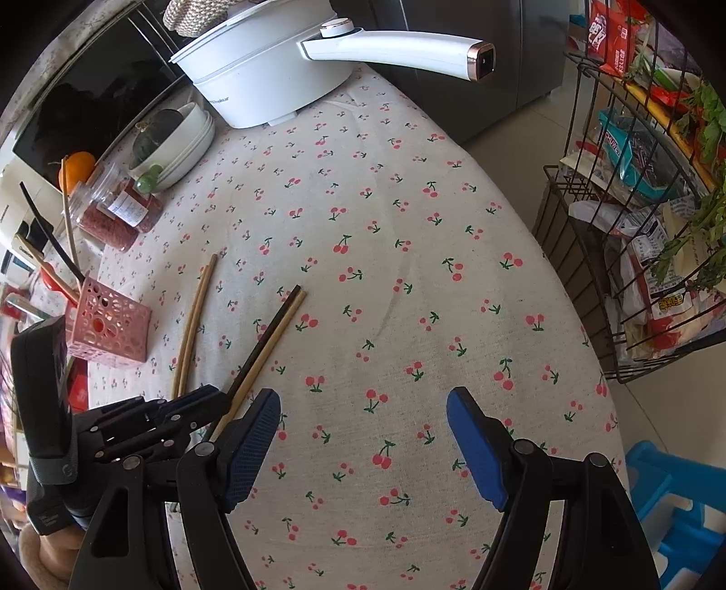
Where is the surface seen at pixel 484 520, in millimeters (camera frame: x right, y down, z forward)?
(71, 120, 123)

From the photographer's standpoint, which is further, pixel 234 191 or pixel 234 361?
pixel 234 191

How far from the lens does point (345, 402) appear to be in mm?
174

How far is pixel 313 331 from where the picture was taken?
0.643ft

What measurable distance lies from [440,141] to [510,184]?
0.424 meters

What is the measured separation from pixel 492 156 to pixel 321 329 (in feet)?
2.130

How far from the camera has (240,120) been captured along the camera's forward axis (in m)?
0.288

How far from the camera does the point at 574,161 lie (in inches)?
8.99

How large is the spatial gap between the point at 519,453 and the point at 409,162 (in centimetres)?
24.0

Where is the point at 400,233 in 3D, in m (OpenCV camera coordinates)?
(0.027, -0.064, 0.202)

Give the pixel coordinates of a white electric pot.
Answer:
(268, 77)

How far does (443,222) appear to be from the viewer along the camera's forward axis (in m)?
0.195

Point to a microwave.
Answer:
[87, 104]

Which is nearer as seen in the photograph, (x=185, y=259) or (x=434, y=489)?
(x=434, y=489)

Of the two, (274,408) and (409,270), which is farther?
(409,270)

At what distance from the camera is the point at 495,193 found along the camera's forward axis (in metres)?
0.191

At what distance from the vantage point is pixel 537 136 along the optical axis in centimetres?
55.1

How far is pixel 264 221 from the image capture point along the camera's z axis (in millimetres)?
247

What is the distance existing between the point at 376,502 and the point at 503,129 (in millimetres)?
855
